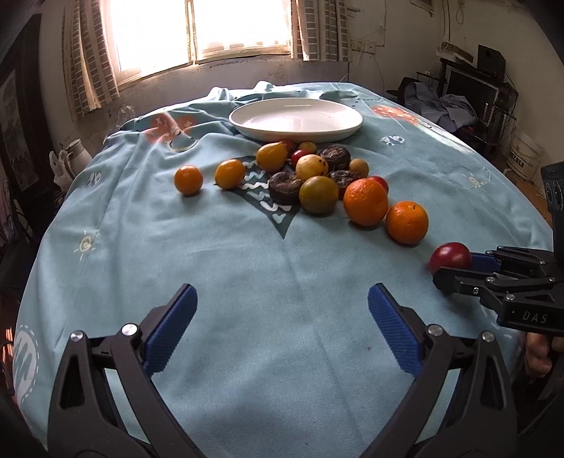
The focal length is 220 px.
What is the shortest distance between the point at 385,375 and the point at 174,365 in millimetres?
143

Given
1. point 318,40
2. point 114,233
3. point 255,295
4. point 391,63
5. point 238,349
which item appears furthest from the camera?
point 391,63

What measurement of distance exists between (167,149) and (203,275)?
0.288 metres

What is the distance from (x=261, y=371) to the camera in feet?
0.377

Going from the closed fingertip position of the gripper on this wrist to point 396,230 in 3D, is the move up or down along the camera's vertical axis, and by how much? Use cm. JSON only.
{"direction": "up", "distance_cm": 2.9}

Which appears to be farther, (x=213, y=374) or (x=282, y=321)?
(x=282, y=321)

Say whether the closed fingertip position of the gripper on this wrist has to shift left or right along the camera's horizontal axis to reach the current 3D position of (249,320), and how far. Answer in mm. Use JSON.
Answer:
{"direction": "left", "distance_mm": 24}

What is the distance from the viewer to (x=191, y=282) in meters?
0.168

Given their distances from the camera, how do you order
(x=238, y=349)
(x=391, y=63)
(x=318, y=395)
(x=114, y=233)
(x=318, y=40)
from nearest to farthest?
(x=318, y=395) → (x=238, y=349) → (x=114, y=233) → (x=318, y=40) → (x=391, y=63)

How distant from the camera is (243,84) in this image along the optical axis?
1028 mm

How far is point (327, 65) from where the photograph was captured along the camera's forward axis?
1034 millimetres

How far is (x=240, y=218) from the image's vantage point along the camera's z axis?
220 millimetres

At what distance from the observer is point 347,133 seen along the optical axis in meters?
0.313

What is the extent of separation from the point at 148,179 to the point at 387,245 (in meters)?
0.320

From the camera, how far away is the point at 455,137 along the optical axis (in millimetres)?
403

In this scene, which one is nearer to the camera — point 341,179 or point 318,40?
point 341,179

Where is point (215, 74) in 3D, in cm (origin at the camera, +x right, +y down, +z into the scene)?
(-36.6, -81.9, 94.3)

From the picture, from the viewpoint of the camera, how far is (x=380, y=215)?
19.1cm

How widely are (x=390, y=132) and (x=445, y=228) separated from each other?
0.255 meters

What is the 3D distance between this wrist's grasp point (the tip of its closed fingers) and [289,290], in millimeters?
36

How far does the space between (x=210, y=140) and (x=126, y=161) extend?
0.542 feet

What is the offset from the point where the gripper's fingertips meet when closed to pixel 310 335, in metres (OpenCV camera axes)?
(0.020, 0.042, 0.003)

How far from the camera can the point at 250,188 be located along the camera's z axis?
26.1 cm

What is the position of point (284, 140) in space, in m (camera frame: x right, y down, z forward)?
(0.003, -0.119, 0.297)

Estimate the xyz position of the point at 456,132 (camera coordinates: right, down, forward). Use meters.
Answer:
(0.853, -0.446, 0.733)

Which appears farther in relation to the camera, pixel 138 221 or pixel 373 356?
pixel 138 221

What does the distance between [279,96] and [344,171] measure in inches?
14.71
